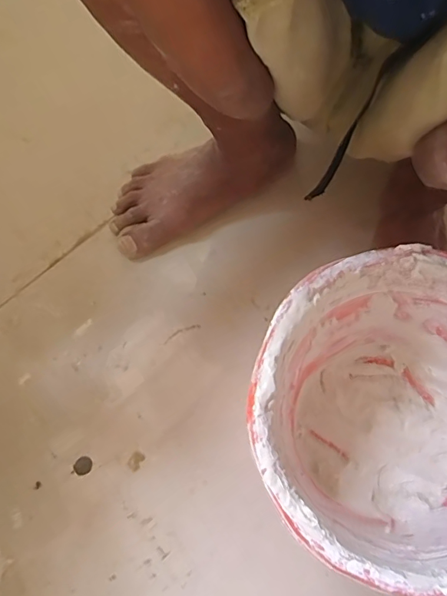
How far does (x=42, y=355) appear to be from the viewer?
0.500 meters

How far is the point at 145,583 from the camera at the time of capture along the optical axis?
1.344 feet

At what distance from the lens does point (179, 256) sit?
0.539 meters

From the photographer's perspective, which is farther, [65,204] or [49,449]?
[65,204]

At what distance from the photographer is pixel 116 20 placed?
28.8cm

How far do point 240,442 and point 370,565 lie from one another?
19.3 centimetres

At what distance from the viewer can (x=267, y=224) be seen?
0.543m

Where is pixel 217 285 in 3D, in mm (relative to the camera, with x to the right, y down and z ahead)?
(-5, -13, 521)

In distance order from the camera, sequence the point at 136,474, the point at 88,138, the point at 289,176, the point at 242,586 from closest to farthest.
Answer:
the point at 242,586 → the point at 136,474 → the point at 289,176 → the point at 88,138

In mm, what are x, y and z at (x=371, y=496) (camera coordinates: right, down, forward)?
(142, 190, 414)

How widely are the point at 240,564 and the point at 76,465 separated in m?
0.182

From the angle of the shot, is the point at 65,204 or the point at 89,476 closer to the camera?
the point at 89,476

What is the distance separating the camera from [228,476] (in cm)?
43.0

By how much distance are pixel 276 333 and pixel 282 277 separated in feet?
0.647

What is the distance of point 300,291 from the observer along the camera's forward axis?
13.25 inches

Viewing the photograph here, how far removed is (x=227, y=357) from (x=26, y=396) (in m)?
0.206

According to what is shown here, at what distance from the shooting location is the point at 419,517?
0.372m

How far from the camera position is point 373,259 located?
0.346m

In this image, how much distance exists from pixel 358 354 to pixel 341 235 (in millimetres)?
142

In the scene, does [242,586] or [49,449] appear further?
[49,449]

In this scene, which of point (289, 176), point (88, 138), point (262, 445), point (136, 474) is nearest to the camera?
point (262, 445)

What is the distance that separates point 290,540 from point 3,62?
711 mm

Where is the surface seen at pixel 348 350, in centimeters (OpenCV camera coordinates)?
(13.2, 5.5, 46.1)
